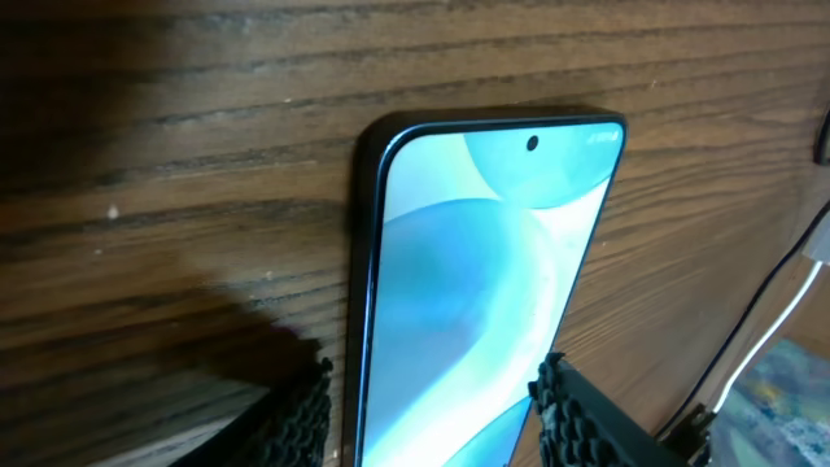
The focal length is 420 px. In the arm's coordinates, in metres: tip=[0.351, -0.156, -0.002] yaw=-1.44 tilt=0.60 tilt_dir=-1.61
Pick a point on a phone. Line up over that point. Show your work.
Phone: at (435, 415)
Going straight down, the gripper lands at: (397, 365)
Offset right in the image ≈ 0.011 m
Offset up in the image ≈ -0.028 m
Image right, in the arm's axes = (cos(yaw), sin(yaw)) = (cos(-1.44), sin(-1.44)) = (0.130, -0.991)
Image up, in the arm's axes = (-sin(yaw), cos(yaw)) = (0.991, 0.130)
Move = offset right × image right + offset up × image up = 0.011 × (0.130, -0.991) + (-0.028) × (0.991, 0.130) = (-0.026, -0.015) m
New position = tip + move = (0.351, -0.156) + (-0.026, -0.015) = (0.325, -0.171) m
Length of the move = √((-0.026)² + (-0.015)²) = 0.030 m
Lined up already (within 0.02 m)? 0.030 ≥ 0.02, so no
